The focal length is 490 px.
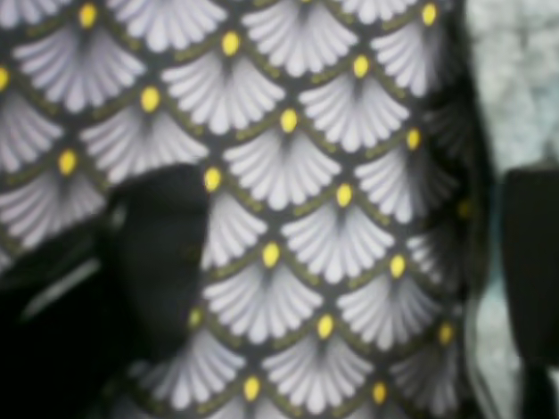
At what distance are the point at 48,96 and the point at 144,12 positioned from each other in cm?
3.4

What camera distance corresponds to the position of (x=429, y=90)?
0.472 ft

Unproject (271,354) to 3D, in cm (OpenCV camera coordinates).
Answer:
(-0.2, 4.2, 14.0)

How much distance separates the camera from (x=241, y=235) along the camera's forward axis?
14.0cm

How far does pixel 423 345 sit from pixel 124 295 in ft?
0.31

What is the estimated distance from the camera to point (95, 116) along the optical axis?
0.458 ft

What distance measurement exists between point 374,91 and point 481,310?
73mm

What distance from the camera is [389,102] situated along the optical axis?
0.14 metres

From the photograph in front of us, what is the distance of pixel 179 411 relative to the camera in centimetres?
13.8

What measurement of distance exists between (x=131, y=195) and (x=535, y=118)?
98 mm

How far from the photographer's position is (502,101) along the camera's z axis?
4.47 inches

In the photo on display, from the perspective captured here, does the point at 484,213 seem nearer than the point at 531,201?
No

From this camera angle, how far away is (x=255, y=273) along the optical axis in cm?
14.0

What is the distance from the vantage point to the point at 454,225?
143 mm

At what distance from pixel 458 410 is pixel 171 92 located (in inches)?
4.97

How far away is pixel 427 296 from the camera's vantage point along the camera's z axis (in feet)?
0.47

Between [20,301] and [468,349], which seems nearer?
[20,301]

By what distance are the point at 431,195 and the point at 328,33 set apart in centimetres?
5.7

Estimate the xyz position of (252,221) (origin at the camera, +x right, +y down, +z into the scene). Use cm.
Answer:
(-0.7, 0.4, 14.1)

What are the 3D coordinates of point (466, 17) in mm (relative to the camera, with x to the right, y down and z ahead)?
(49, -51, 123)

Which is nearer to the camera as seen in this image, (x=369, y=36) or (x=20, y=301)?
(x=20, y=301)
